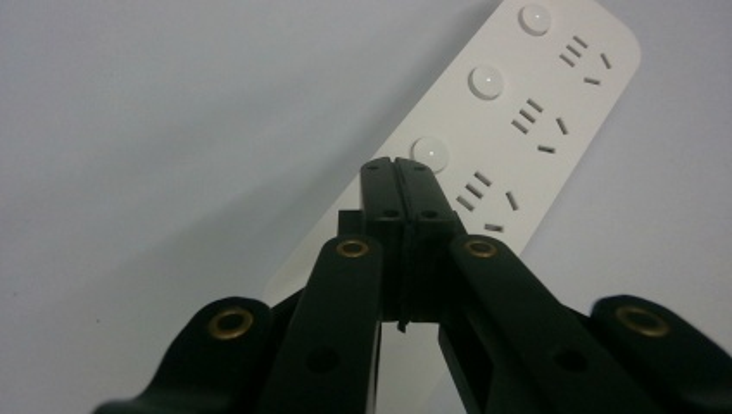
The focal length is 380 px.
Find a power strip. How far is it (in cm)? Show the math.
Location: (504, 121)
Edge pixels: (457, 56), (580, 156)
Size in the image = √((580 - 457)² + (156 - 56)²) = 159 px
Actual size ≈ 6.7 cm
Distance = focal length × actual size / size in the image = 380 × 6.7 / 159 = 16.0 cm
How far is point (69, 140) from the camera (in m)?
0.158
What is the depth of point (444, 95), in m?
0.154
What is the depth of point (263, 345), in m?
0.057
